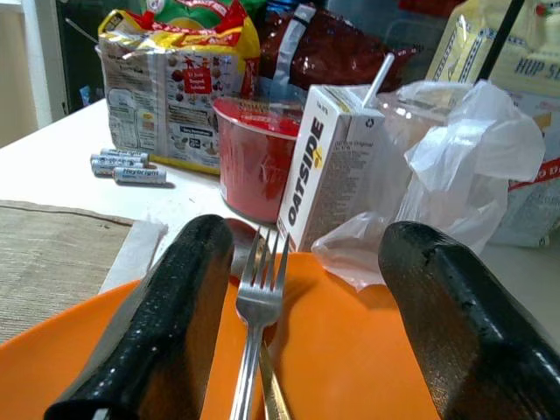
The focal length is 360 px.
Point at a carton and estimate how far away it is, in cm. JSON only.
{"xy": [341, 130], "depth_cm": 20.1}
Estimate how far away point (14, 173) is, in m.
0.299
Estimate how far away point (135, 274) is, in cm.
21.8
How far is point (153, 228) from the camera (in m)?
0.264
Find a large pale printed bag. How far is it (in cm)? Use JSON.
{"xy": [166, 72], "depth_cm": 32.6}
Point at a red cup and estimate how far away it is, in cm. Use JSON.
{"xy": [257, 130], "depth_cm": 25.9}
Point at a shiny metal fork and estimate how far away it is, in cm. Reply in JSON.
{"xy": [259, 297], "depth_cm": 19.3}
